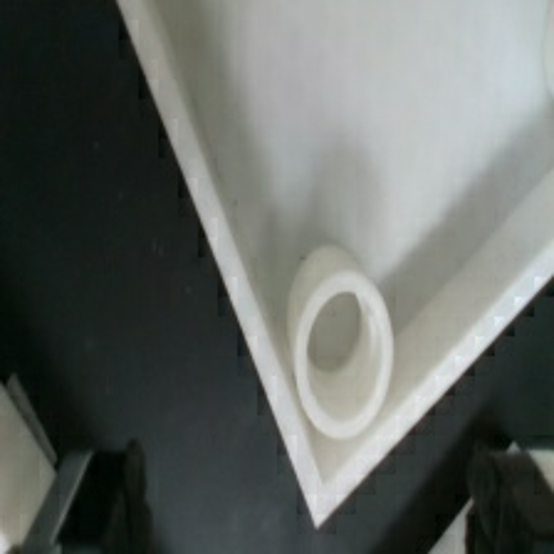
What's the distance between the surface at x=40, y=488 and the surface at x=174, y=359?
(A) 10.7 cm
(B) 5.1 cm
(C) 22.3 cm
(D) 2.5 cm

(B) 5.1 cm

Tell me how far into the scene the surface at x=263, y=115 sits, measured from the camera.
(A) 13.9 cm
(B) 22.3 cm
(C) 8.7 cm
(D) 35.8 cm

(A) 13.9 cm

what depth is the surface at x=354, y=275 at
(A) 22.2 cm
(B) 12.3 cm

(B) 12.3 cm

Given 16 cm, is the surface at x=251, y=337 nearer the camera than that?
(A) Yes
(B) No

(A) Yes

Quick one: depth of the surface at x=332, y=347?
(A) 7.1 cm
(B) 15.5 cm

(B) 15.5 cm

